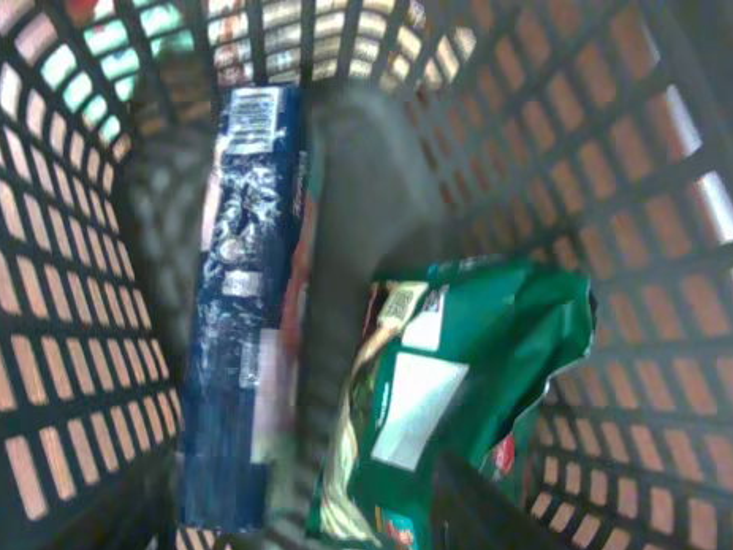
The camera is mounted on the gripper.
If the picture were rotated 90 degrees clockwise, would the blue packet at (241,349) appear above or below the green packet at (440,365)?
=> above
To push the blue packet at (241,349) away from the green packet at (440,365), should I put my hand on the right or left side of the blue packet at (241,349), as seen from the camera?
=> right
